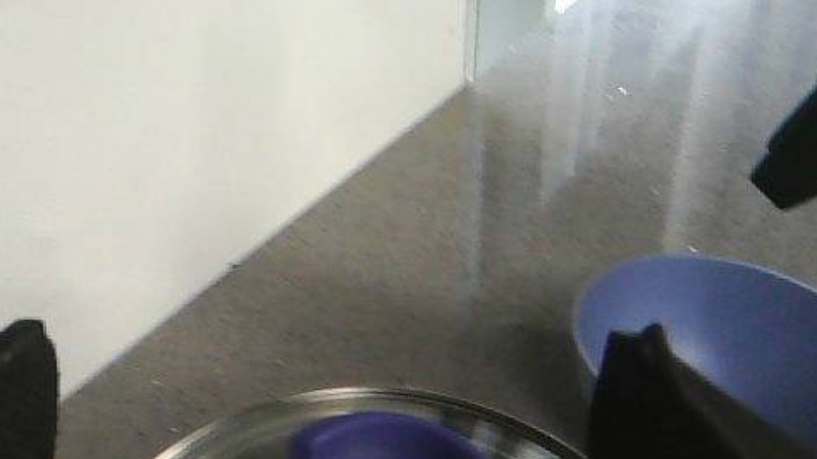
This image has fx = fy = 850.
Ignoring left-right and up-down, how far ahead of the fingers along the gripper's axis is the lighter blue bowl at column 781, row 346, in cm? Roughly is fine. 27cm
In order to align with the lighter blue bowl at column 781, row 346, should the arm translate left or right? Right
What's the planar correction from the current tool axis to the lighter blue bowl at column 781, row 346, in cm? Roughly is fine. Right: 23cm, down: 18cm
